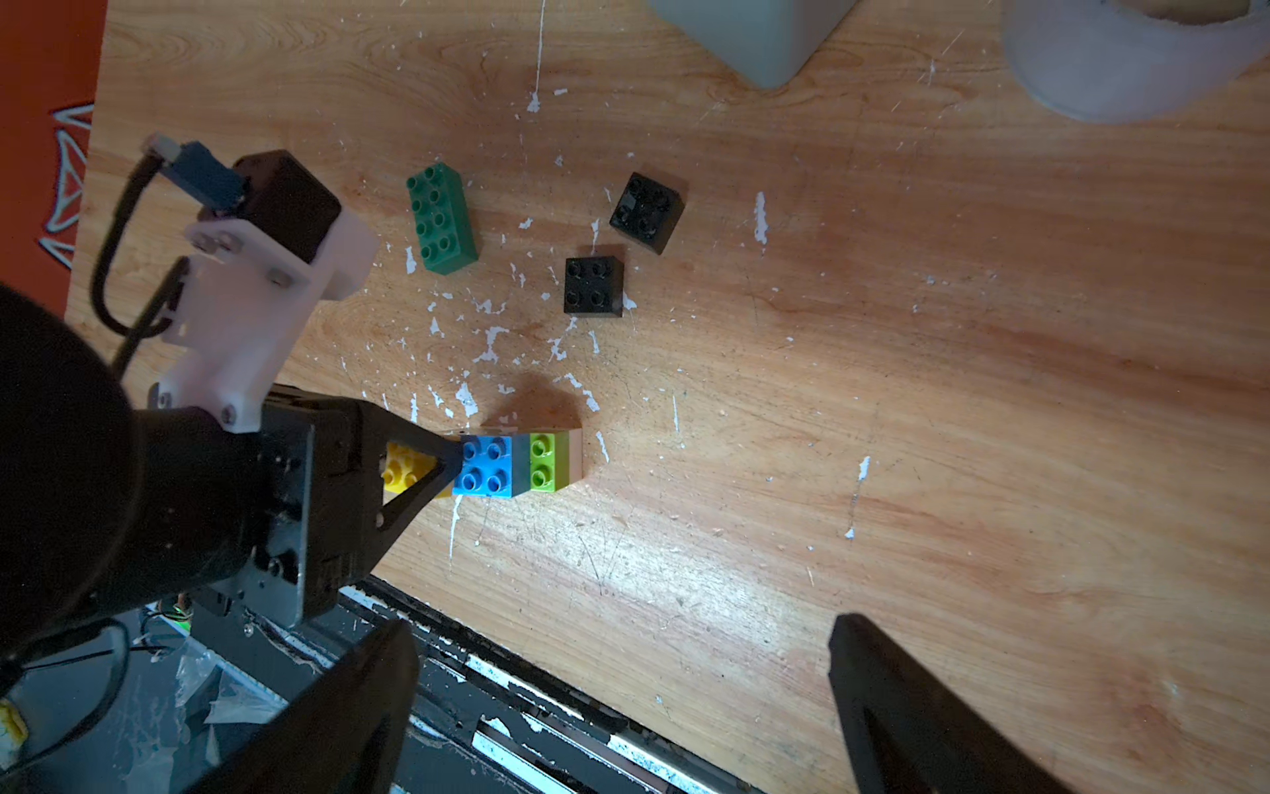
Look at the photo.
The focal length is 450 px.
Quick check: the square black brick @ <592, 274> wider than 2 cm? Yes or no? Yes
